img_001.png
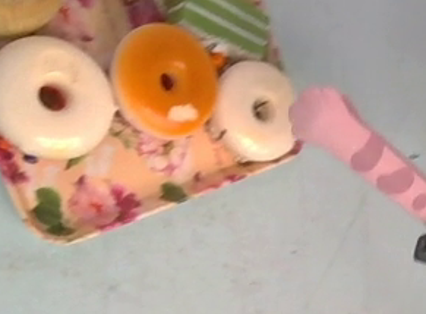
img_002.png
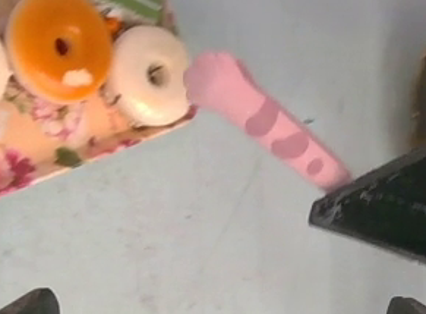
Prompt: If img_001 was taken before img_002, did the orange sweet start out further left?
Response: no

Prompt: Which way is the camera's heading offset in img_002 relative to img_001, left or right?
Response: right

